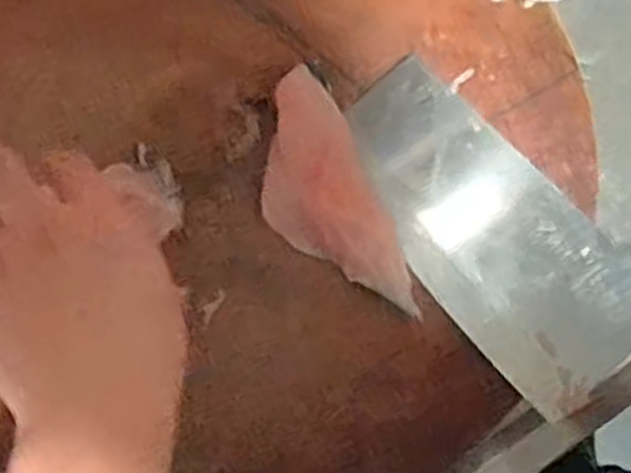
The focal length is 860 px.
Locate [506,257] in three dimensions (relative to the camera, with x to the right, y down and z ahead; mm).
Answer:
(106, 11, 474)

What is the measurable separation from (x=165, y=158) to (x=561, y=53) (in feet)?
0.795

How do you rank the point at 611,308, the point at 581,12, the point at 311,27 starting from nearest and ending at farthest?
the point at 611,308 < the point at 311,27 < the point at 581,12

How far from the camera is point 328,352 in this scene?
47.7cm

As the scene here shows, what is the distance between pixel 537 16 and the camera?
1.679ft

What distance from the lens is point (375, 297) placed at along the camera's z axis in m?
0.477

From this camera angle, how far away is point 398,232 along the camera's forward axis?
0.482 meters

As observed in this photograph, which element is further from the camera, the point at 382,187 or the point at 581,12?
the point at 581,12

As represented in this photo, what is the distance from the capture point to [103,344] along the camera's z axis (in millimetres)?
331

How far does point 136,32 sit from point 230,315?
0.181 metres

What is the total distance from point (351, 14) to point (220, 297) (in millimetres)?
186

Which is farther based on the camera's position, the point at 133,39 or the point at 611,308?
the point at 133,39

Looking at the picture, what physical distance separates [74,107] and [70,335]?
0.214 m

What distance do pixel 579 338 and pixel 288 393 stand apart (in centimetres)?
16.1

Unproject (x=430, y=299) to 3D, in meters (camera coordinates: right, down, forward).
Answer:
(0.064, 0.035, 0.475)

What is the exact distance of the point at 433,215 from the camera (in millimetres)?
483

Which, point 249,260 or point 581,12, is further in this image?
point 581,12

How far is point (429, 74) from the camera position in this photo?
1.654ft

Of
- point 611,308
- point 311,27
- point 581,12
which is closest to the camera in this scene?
point 611,308

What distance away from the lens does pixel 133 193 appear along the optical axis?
0.466 m

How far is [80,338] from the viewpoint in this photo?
1.078 ft

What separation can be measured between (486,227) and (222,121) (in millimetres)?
163

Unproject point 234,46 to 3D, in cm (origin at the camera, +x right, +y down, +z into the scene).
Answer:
(-4.8, -11.3, 51.1)
